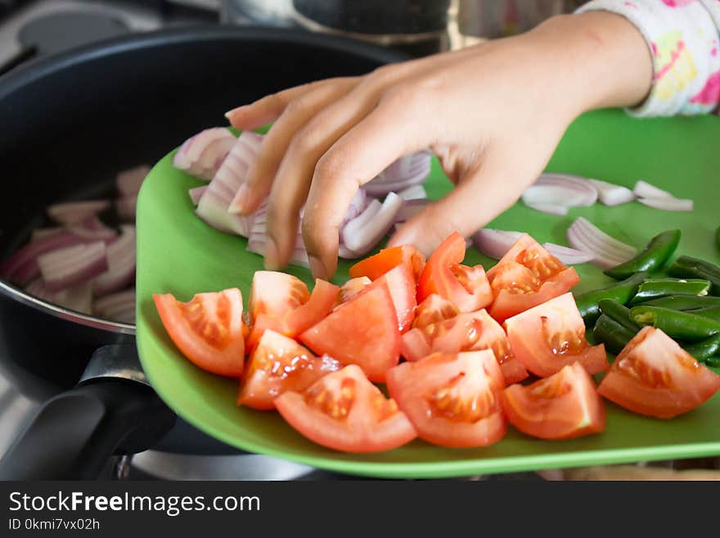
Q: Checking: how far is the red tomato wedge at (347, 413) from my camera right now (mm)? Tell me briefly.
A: 441 millimetres from the camera.
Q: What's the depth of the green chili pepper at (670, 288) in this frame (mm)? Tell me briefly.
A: 523 millimetres.
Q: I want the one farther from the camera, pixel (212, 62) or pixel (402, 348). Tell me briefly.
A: Pixel (212, 62), it's more distant.
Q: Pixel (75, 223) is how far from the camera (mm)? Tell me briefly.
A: Maybe 671 millimetres.
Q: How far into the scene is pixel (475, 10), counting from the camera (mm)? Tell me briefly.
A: Close to 699 millimetres.
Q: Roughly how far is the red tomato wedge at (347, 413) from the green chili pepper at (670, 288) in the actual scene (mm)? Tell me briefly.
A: Roughly 161 millimetres.
